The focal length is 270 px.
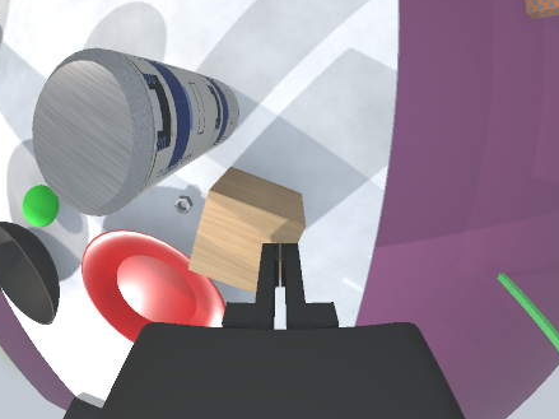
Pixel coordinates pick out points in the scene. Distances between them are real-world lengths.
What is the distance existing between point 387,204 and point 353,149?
98.3 cm

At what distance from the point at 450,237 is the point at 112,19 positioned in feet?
4.68

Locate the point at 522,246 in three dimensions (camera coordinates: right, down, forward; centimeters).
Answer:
(150.1, 21.7, 114.0)

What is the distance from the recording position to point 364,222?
21.2 centimetres

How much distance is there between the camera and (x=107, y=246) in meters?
0.21

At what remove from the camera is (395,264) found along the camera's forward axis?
1.20 meters

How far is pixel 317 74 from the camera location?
6.71 inches

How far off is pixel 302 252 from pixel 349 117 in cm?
11.7

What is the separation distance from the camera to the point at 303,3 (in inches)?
5.89

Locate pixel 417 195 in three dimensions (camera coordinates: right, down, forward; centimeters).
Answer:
(60.4, -6.5, 106.0)

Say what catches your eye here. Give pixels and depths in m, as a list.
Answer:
- nut [180,206]: 0.209 m
- bowl [21,271]: 0.242 m
- ball [40,205]: 0.180 m
- block [243,227]: 0.152 m
- can [124,126]: 0.058 m
- plate [147,284]: 0.242 m

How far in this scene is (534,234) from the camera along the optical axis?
110.8 centimetres

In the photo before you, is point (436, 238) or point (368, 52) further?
point (436, 238)

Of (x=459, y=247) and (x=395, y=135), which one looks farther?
(x=459, y=247)

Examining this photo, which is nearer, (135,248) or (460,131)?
(135,248)

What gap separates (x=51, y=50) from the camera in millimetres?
156

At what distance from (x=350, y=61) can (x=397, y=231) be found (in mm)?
1099

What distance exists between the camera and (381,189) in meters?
0.20
